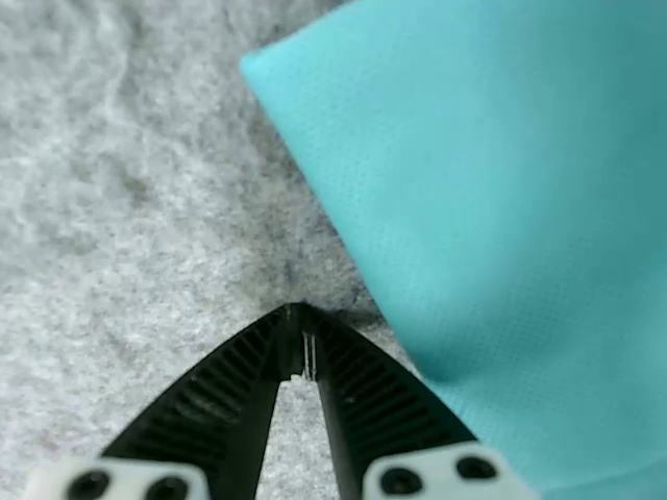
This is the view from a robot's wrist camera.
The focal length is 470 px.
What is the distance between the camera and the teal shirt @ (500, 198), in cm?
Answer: 11.1 cm
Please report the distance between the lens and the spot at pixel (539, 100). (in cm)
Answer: 10.1 cm
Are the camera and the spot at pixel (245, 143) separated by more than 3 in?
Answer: yes
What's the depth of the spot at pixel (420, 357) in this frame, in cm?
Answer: 13.3 cm
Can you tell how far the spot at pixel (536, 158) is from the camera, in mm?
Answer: 107 mm
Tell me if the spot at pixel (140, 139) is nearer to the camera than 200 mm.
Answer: yes
